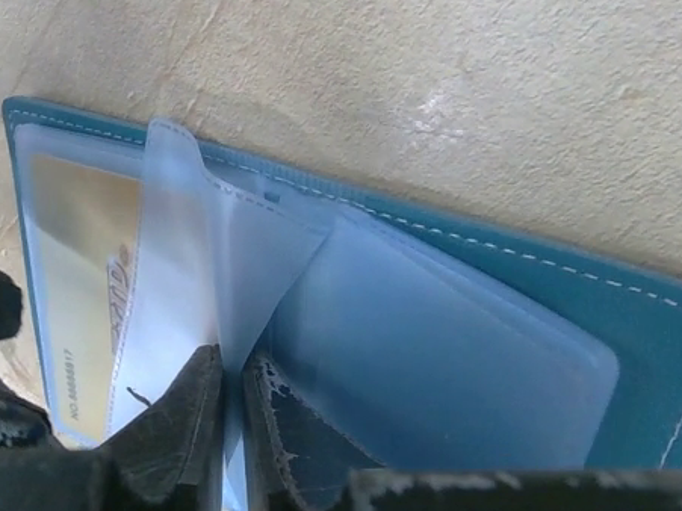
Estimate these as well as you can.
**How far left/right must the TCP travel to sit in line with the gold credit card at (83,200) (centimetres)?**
It's 4 centimetres to the left.

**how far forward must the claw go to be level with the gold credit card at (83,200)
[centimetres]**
3 centimetres along the approach axis.

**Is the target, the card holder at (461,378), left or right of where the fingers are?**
Right, judging by the image.

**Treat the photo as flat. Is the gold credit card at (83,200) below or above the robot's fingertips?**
The gold credit card at (83,200) appears above the robot's fingertips in the photo.

